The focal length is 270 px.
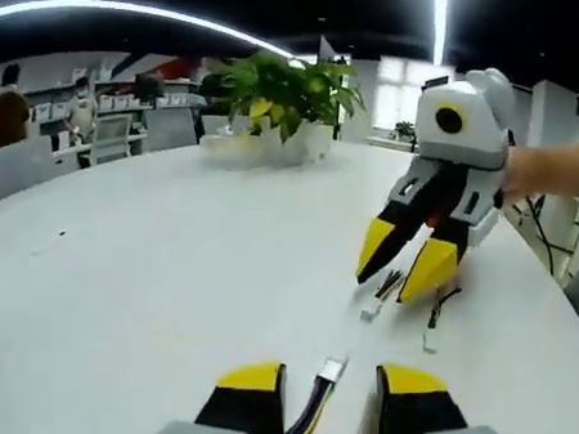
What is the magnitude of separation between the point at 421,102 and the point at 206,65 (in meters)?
5.987

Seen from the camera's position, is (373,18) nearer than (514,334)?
No

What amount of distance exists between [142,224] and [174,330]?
0.202 m

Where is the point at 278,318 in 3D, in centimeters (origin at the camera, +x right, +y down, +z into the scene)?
(-0.8, 6.5, 16.7)

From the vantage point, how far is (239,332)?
153 mm

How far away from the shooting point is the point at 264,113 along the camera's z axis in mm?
599

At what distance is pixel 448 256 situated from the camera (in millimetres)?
148

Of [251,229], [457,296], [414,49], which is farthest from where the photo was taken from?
[414,49]

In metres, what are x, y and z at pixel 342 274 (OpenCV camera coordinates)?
(0.044, 0.048, 0.221)

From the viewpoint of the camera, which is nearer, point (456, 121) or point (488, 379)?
point (488, 379)

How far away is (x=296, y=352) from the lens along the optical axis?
140 mm

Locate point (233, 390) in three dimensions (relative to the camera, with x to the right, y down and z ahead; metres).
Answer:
(-0.022, 0.058, 0.079)

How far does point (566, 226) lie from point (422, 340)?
3659 millimetres

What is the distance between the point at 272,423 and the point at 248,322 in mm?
102

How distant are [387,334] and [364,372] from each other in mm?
37

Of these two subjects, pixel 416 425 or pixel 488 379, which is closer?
pixel 416 425

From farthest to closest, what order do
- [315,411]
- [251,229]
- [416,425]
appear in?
1. [251,229]
2. [315,411]
3. [416,425]

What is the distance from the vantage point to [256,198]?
1.368 feet

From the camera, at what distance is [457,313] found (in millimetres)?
167

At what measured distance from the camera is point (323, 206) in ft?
1.292

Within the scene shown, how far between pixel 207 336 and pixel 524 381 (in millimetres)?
199

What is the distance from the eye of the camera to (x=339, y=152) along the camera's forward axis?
1.088 m

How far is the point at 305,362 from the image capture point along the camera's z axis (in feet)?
0.435
